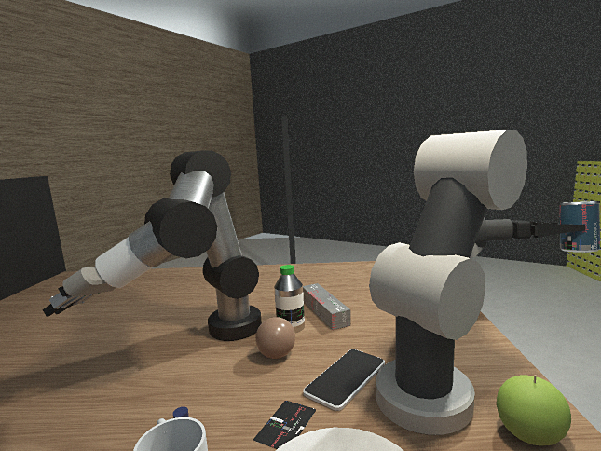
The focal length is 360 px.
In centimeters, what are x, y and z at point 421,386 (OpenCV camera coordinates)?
(16.8, 22.2, 48.2)

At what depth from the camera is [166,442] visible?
418mm

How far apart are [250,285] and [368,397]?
327 mm

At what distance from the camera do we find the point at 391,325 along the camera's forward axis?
30.25 inches

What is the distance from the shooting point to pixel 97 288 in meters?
0.58

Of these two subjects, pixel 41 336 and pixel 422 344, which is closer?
pixel 422 344

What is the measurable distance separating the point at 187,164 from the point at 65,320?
0.57 metres

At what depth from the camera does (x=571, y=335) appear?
205.6cm

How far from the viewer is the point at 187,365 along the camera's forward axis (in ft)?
2.20

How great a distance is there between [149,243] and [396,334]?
1.296 ft

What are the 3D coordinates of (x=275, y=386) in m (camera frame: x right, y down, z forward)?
(-0.040, 0.266, 0.592)

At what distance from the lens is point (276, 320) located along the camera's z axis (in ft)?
2.19

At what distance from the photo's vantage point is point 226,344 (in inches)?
29.07

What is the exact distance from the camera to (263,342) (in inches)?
25.38

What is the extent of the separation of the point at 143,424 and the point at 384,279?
1.329 ft

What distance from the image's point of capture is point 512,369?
1.929 feet

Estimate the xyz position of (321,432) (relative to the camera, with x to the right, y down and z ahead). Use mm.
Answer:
(29, 272, 466)

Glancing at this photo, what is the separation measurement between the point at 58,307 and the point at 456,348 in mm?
683

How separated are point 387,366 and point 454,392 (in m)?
0.11
